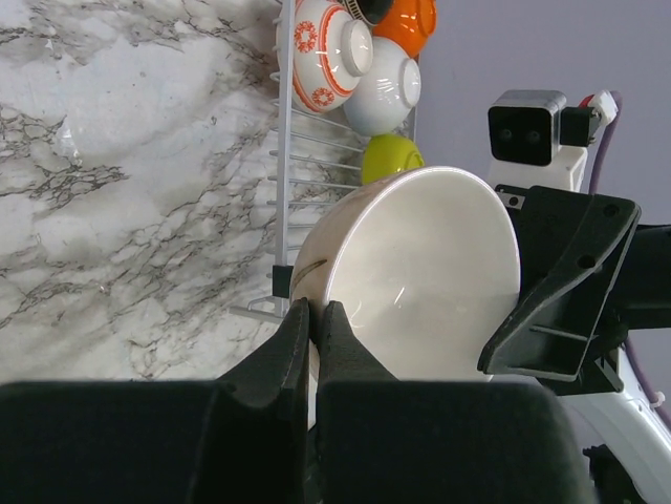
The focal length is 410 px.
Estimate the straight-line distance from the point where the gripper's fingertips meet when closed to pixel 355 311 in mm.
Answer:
56

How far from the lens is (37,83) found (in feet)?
0.861

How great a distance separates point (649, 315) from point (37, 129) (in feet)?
1.434

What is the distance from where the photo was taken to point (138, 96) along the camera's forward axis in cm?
32.0

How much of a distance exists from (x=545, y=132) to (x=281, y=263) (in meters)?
0.240

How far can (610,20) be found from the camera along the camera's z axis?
581 millimetres

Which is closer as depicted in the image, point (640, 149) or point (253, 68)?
point (253, 68)

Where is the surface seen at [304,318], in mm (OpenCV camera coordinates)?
(-10, 18, 121)

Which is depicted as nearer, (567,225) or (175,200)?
(567,225)

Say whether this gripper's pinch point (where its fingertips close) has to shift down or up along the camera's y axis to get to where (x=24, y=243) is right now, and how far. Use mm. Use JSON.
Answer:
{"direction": "up", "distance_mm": 28}

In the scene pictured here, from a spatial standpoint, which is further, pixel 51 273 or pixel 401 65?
pixel 401 65

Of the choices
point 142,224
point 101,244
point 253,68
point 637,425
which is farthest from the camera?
point 253,68

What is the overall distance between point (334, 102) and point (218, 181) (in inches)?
5.56

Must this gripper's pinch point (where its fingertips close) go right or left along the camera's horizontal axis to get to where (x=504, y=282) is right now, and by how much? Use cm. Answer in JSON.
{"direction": "right", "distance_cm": 8.8}

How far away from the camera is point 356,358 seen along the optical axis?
0.091 meters

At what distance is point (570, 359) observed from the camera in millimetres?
218

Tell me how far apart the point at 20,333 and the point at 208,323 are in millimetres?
159

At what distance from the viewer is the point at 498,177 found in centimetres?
28.6

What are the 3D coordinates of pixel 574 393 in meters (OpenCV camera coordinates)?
(0.196, 0.113, 0.339)

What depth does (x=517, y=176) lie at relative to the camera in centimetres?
27.8

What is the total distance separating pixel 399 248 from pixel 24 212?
243 millimetres

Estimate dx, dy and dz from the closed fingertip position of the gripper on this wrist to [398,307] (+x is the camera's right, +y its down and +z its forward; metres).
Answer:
(0.038, 0.007, 0.065)

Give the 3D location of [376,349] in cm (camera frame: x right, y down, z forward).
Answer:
(1.9, 4.6, 20.5)

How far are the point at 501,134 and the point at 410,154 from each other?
27.9cm

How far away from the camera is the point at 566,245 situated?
23.2 centimetres

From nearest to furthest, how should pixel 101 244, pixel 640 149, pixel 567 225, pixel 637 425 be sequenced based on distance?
pixel 567 225, pixel 101 244, pixel 637 425, pixel 640 149

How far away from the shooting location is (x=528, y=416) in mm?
32
